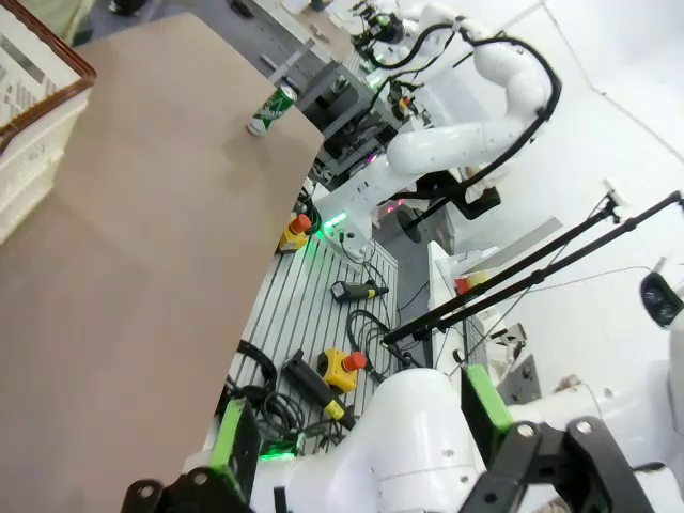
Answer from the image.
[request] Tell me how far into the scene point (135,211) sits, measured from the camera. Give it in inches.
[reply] 21.4 inches.
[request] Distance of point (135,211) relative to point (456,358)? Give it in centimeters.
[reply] 90.5 centimeters.
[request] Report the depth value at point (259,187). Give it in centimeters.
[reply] 86.3 centimeters.
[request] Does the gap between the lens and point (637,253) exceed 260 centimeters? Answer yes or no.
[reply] No.
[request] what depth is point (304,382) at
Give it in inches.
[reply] 28.4 inches.
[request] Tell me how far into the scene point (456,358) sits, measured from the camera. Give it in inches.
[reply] 41.6 inches.
